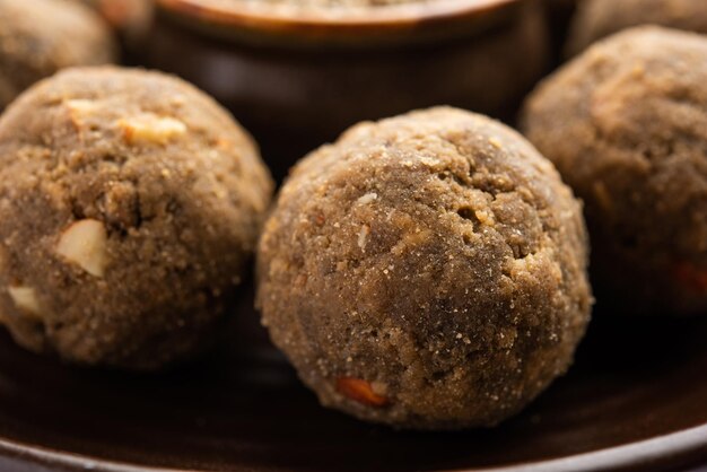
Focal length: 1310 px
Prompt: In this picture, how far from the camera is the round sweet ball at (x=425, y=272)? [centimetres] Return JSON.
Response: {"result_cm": 16.3}

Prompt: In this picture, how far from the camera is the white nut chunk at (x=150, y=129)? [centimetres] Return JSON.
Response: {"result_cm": 18.1}

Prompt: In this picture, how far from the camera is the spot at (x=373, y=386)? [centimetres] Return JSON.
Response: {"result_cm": 16.9}

